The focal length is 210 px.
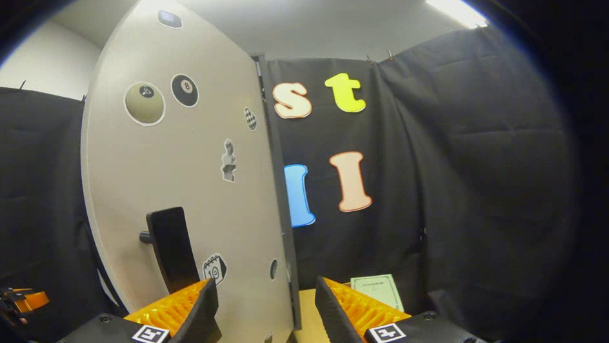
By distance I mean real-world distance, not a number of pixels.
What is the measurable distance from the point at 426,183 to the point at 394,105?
51.0cm

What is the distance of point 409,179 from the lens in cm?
91.9

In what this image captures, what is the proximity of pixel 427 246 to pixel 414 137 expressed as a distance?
57.9cm

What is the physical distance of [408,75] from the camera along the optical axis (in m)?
0.947

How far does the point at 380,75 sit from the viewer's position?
111.7 cm

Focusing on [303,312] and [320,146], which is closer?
[303,312]

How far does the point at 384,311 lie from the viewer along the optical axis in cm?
8.6

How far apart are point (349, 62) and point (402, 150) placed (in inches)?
27.19

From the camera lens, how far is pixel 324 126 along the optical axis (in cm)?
97.2

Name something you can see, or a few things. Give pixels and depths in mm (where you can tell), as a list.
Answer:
- books (376,287): 589 mm
- cabinet door (186,171)

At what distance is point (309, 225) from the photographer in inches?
33.72

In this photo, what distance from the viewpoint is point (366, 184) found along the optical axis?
952 millimetres

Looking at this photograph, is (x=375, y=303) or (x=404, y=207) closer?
(x=375, y=303)

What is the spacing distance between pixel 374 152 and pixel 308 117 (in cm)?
37.2

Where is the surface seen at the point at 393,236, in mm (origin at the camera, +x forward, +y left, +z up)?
(888, -439, -329)

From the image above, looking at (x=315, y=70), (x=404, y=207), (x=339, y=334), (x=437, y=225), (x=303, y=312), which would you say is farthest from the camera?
(x=315, y=70)

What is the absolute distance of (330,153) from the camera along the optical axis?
948 millimetres

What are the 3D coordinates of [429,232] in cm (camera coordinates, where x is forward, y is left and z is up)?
(78.4, -58.5, -28.4)
